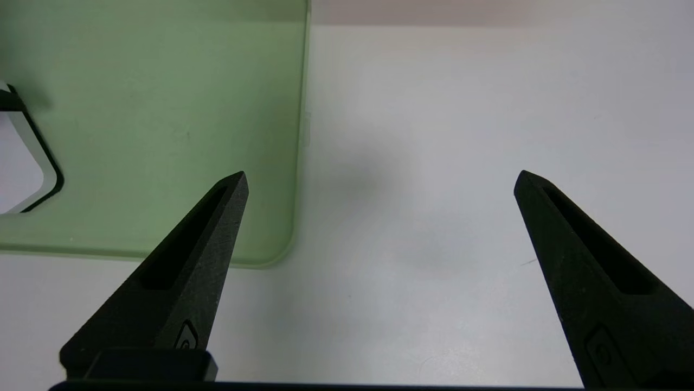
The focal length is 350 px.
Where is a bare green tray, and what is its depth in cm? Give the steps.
Pixel: (158, 82)
Opposite edges: (42, 133), (300, 133)
Size in pixels = 300 − 42 = 258 px
True size ≈ 24.9 cm
Distance from the camera = focal length × true size ÷ size in pixels = 350 × 24.9 ÷ 258 = 33.8 cm
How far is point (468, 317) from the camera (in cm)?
28.9
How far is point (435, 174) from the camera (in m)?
0.30
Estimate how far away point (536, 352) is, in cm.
28.3
